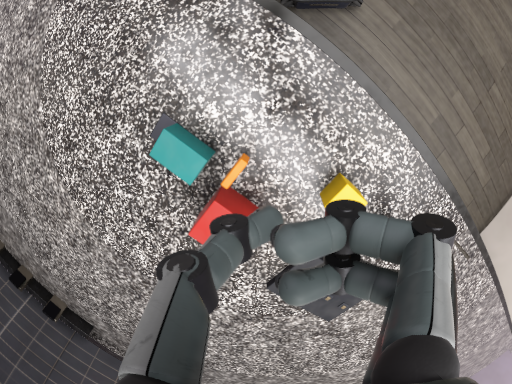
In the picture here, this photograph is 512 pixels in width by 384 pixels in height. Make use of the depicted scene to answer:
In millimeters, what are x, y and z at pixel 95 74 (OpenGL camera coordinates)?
(-288, 211, -333)

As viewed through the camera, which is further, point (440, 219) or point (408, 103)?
point (408, 103)

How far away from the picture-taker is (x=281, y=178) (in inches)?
15.40

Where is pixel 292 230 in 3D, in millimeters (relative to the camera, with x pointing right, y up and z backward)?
(12, -13, -80)

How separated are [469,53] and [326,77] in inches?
58.73

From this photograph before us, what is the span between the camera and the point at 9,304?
51.8cm

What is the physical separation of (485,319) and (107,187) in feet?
4.36

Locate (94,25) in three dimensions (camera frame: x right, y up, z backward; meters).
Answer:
(-0.289, 0.298, -0.293)

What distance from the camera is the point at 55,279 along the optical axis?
2.001 feet

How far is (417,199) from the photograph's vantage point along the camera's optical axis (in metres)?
0.38

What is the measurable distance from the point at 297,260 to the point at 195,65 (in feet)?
1.12

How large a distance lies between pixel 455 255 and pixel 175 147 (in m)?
0.64

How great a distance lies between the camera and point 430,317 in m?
0.04

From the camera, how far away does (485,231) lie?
4.259 ft

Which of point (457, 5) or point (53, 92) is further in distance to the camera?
point (457, 5)

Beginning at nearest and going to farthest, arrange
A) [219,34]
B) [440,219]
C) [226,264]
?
[440,219]
[226,264]
[219,34]

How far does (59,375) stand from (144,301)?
0.56 metres

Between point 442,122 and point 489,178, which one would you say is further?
point 489,178

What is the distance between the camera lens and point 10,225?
537mm

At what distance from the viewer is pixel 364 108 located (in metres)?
0.33

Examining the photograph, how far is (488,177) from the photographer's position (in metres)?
1.20

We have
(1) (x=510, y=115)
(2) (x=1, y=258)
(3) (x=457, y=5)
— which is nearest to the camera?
(2) (x=1, y=258)

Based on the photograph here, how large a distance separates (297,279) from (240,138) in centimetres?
30.6
